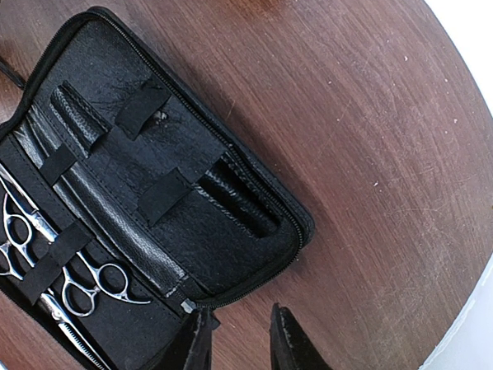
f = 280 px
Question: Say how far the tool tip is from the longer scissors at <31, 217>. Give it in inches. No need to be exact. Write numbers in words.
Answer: seven inches

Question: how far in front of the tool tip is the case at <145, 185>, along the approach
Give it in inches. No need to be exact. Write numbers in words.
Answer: four inches

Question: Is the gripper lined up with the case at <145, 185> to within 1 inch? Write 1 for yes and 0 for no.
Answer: 0

